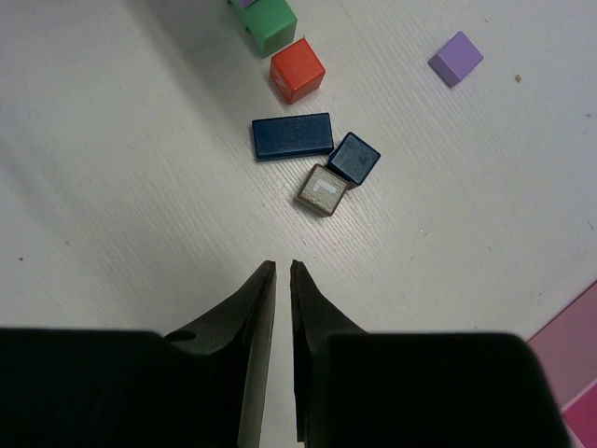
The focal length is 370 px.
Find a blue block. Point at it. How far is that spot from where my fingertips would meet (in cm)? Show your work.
Where the fingertips would meet: pixel (283, 270), depth ≈ 14.9 cm
Blue block: pixel (301, 135), depth ≈ 27.7 cm
Forward = object depth - fingertip depth = 27.7 - 14.9 = 12.8 cm
Right of the fingertips ≈ 0.9 cm
Down from the fingertips ≈ -8.8 cm
Straight-line distance = sqrt(forward^2 + right^2 + down^2) = sqrt(12.8^2 + 0.9^2 + (-8.8)^2) = 15.6 cm
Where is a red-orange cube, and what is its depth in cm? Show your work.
Pixel: (297, 72)
Edges: (283, 50), (310, 92)
Size in pixels = sqrt((310 - 283)^2 + (92 - 50)^2) = 50 px
Actual size ≈ 3.5 cm
Distance from the camera = focal length * actual size / size in pixels = 370 * 3.5 / 50 = 25.9 cm
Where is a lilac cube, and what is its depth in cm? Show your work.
Pixel: (454, 61)
Edges: (444, 47), (469, 73)
Size in pixels = sqrt((469 - 444)^2 + (73 - 47)^2) = 36 px
Actual size ≈ 2.9 cm
Distance from the camera = focal length * actual size / size in pixels = 370 * 2.9 / 36 = 29.8 cm
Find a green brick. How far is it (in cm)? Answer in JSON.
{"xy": [270, 19], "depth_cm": 25.9}
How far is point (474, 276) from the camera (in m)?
0.31
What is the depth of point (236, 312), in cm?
9.3
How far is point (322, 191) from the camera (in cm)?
26.4
